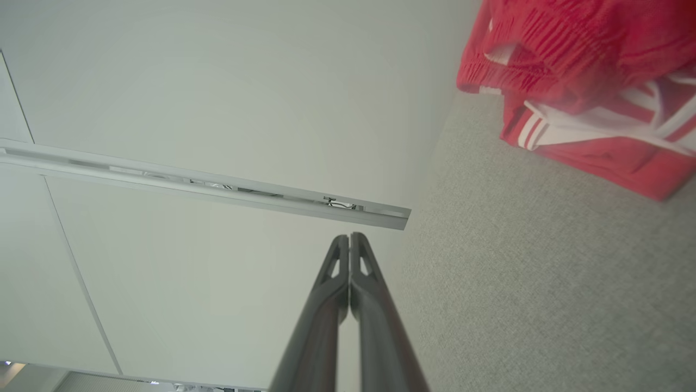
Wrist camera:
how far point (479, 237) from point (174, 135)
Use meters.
I'd say 0.51 meters.
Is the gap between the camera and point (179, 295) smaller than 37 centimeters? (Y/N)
N
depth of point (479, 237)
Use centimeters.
It's about 24 centimeters away.
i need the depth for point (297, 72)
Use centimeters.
43 centimeters, roughly.
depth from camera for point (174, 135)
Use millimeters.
Somewhere near 471 millimeters.
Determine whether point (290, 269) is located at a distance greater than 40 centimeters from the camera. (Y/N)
Y
